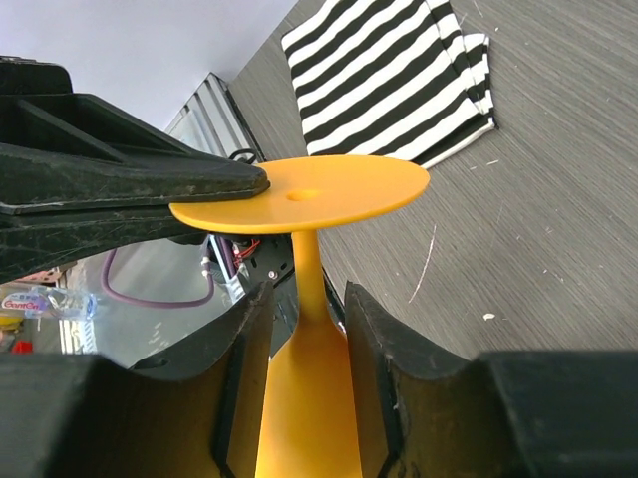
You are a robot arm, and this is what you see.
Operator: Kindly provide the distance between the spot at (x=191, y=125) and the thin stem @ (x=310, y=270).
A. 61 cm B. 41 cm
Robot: A.
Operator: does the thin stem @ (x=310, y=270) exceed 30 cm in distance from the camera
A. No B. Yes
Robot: A.
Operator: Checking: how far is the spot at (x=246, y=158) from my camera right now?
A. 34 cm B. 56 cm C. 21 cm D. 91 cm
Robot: B.
